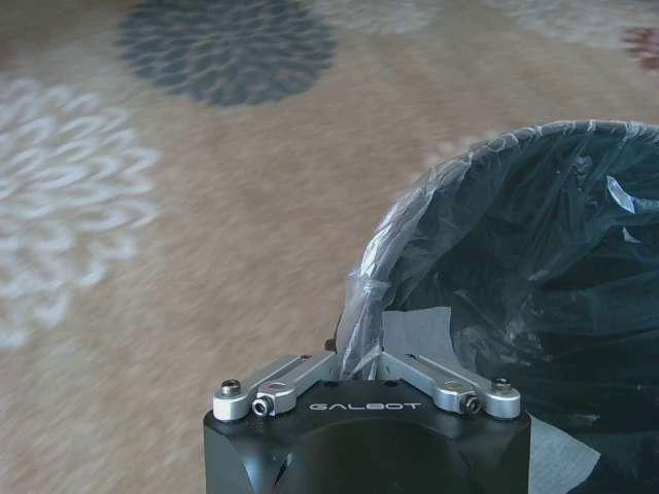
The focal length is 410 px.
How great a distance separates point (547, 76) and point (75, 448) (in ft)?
3.03

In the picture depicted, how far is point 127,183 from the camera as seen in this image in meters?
0.52

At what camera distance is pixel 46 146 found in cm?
53.5

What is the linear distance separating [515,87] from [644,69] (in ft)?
1.09

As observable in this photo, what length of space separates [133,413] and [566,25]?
3.582ft

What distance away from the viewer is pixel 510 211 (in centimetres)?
20.8

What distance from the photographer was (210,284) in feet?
1.52

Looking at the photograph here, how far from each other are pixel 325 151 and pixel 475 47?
43.8cm

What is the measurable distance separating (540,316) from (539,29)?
87.2 cm

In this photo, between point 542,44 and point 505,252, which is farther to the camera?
point 542,44

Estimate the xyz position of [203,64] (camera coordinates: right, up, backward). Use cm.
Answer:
(-21.1, 31.1, -66.4)

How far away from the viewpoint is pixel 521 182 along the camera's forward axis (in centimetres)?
19.8

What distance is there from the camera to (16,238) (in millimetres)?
461

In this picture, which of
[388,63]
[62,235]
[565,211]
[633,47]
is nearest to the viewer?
[565,211]

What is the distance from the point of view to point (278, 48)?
0.71 metres

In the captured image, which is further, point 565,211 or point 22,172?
point 22,172

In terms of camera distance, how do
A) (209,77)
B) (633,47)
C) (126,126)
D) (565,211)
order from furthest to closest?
(633,47) > (209,77) > (126,126) > (565,211)

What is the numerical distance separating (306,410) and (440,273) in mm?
122

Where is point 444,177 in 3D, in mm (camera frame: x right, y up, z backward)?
(48, 32, -171)

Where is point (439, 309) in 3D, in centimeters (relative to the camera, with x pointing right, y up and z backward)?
(6.0, -3.2, -22.8)

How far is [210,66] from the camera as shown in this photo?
2.177ft

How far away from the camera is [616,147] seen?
0.620ft

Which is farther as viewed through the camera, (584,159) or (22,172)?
(22,172)
